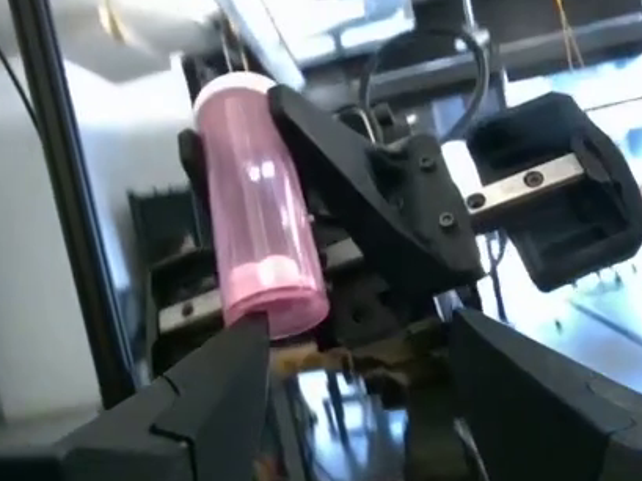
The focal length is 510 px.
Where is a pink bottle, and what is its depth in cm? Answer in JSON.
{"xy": [266, 247], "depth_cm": 10.8}
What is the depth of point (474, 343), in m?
0.09
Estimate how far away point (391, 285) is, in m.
0.16
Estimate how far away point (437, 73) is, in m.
3.71
